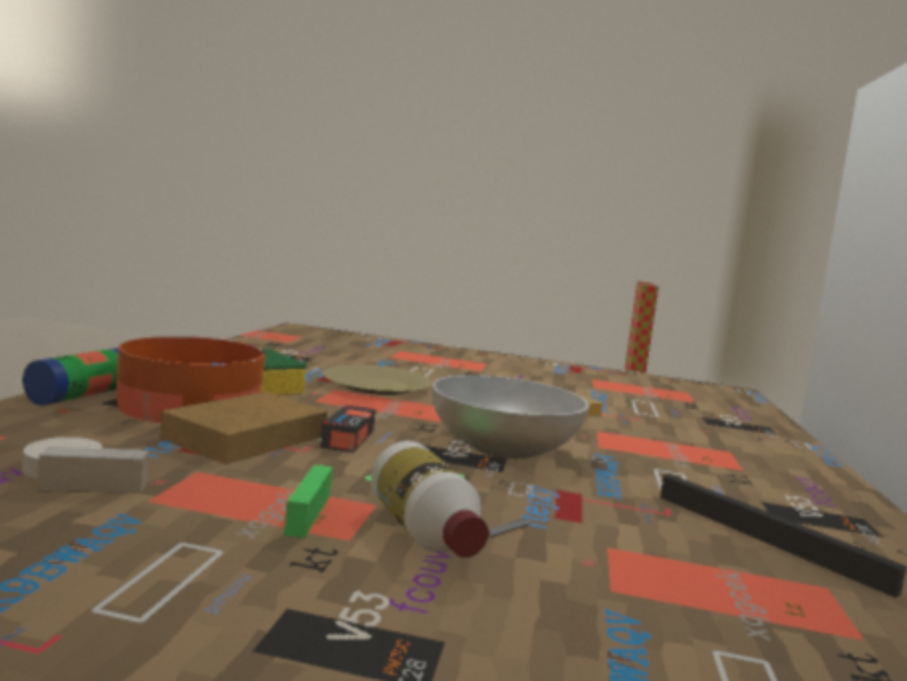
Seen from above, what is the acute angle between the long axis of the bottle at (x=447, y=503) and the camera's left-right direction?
approx. 64°

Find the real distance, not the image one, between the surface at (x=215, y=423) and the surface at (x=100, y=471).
approx. 5.0 inches

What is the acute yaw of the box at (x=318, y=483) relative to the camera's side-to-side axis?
approx. 87°

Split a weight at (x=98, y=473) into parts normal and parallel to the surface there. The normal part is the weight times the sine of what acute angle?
approx. 0°

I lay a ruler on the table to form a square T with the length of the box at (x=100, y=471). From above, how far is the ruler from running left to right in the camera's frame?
approx. 77°

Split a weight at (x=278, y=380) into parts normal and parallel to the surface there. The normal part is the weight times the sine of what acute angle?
approx. 1°

